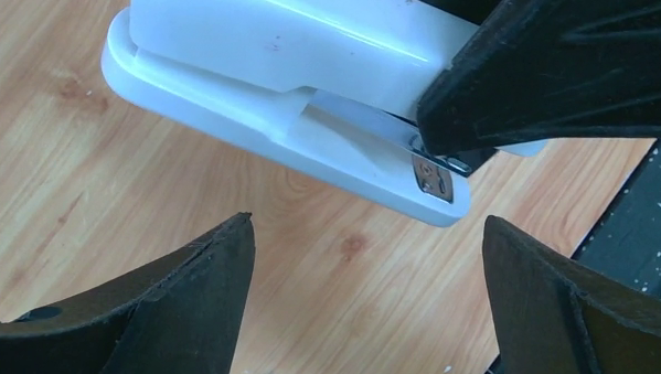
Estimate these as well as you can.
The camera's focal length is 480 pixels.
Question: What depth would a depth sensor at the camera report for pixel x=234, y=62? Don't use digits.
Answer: four inches

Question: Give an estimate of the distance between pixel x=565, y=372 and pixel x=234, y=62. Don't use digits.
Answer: three inches

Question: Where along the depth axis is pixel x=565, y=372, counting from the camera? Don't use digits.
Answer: three inches

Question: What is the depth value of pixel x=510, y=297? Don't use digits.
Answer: five inches

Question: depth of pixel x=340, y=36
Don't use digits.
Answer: four inches

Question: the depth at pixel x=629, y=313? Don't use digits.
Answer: three inches

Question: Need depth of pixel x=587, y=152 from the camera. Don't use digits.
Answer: eleven inches

